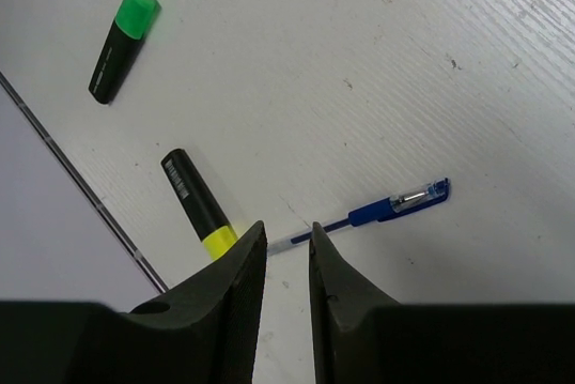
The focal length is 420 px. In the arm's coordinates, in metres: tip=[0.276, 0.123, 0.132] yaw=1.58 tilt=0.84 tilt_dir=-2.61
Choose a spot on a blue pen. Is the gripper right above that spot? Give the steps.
Blue pen: pixel (395, 205)
Where the gripper would land: (393, 179)
Offset right in the image ≈ 0.004 m
Offset up in the image ≈ -0.015 m
Image right, in the arm's axes = (cos(yaw), sin(yaw)) = (cos(1.58), sin(1.58)) = (-0.009, 1.000)
Image up, in the arm's axes = (-sin(yaw), cos(yaw)) = (-1.000, -0.009)
Move = offset right × image right + offset up × image up = 0.004 × (-0.009, 1.000) + (-0.015) × (-1.000, -0.009) = (0.015, 0.004) m
Goal = tip + move = (0.276, 0.123) + (0.015, 0.004) = (0.291, 0.127) m
Distance to move = √(0.015² + 0.004²) = 0.016 m
Lined up (within 0.02 m)? 0.016 < 0.02, so yes
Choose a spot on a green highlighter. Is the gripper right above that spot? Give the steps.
Green highlighter: pixel (139, 8)
Where the gripper would land: (393, 179)
Offset right in the image ≈ -0.195 m
Offset up in the image ≈ 0.116 m
Image right, in the arm's axes = (cos(yaw), sin(yaw)) = (cos(1.58), sin(1.58)) = (-0.009, 1.000)
Image up, in the arm's axes = (-sin(yaw), cos(yaw)) = (-1.000, -0.009)
Move = offset right × image right + offset up × image up = -0.195 × (-0.009, 1.000) + 0.116 × (-1.000, -0.009) = (-0.114, -0.196) m
Goal = tip + move = (0.276, 0.123) + (-0.114, -0.196) = (0.162, -0.073) m
Distance to move = √((-0.114)² + (-0.196)²) = 0.227 m
Lined up (within 0.02 m)? 0.227 ≥ 0.02, so no
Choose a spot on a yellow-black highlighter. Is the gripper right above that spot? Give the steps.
Yellow-black highlighter: pixel (211, 224)
Where the gripper would land: (393, 179)
Offset right in the image ≈ -0.136 m
Offset up in the image ≈ -0.045 m
Image right, in the arm's axes = (cos(yaw), sin(yaw)) = (cos(1.58), sin(1.58)) = (-0.009, 1.000)
Image up, in the arm's axes = (-sin(yaw), cos(yaw)) = (-1.000, -0.009)
Move = offset right × image right + offset up × image up = -0.136 × (-0.009, 1.000) + (-0.045) × (-1.000, -0.009) = (0.046, -0.136) m
Goal = tip + move = (0.276, 0.123) + (0.046, -0.136) = (0.322, -0.013) m
Distance to move = √(0.046² + (-0.136)²) = 0.144 m
Lined up (within 0.02 m)? 0.144 ≥ 0.02, so no
